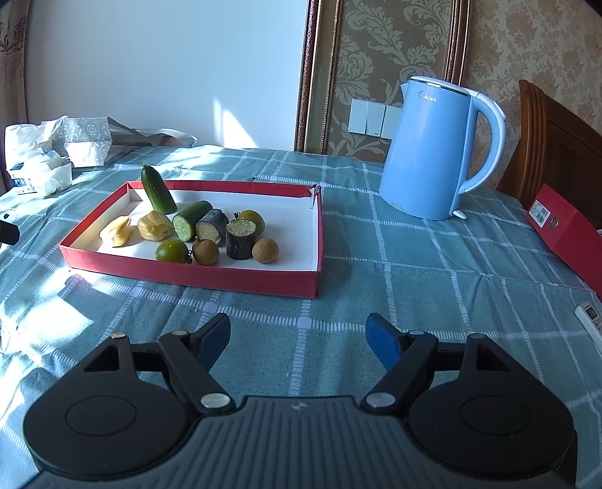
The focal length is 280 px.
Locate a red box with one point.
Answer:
(564, 233)

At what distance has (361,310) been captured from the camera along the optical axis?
27.0cm

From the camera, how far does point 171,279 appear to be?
0.877 ft

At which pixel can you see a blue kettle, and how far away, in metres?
(433,151), 0.391 metres

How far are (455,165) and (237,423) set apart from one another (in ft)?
1.53

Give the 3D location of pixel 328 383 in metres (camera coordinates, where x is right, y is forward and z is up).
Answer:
(0.024, 0.205, -0.105)

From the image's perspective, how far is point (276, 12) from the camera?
539 millimetres

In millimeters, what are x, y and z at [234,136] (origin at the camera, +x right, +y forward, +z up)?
(-190, 788, 342)

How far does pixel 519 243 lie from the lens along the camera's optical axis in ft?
1.35

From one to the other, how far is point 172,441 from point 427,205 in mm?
471

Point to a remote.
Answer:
(591, 316)

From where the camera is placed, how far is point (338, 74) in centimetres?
58.8

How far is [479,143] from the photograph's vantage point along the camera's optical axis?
0.68 meters

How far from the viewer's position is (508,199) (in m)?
0.59

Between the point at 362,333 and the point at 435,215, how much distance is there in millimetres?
290

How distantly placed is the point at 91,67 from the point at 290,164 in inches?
33.69

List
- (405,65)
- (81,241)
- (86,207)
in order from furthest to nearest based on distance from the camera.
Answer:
(405,65) > (86,207) > (81,241)

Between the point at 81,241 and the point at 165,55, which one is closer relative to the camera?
the point at 81,241

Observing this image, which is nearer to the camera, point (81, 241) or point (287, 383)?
point (287, 383)

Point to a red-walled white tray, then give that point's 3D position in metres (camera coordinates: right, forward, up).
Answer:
[188, 272], at (-0.106, 0.258, -0.021)

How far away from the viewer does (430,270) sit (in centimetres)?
32.7
